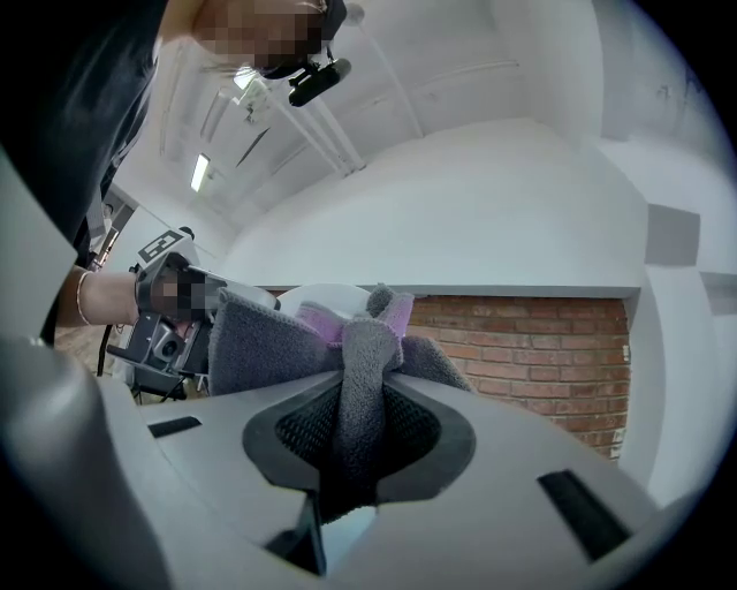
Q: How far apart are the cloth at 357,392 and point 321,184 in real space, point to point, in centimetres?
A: ~244.3 cm
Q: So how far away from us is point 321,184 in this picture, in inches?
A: ~79.5 in
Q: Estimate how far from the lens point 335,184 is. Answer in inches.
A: ~69.3 in
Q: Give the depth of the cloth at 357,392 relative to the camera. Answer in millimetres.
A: ~84 mm
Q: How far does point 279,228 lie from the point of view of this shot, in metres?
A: ~2.069 m
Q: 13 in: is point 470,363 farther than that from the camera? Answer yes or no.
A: yes
